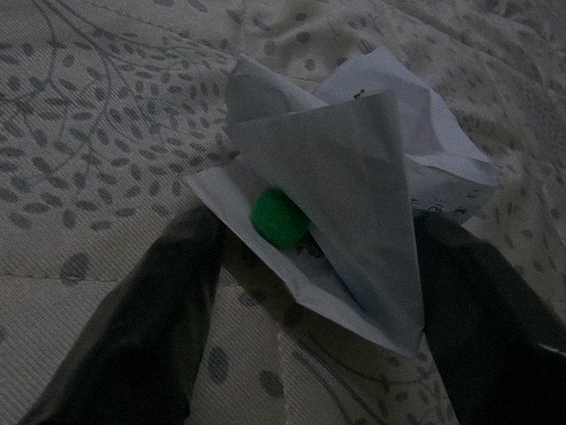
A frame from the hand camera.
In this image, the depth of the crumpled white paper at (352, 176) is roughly 8 centimeters.
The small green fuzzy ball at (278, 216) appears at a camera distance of 10 centimeters.
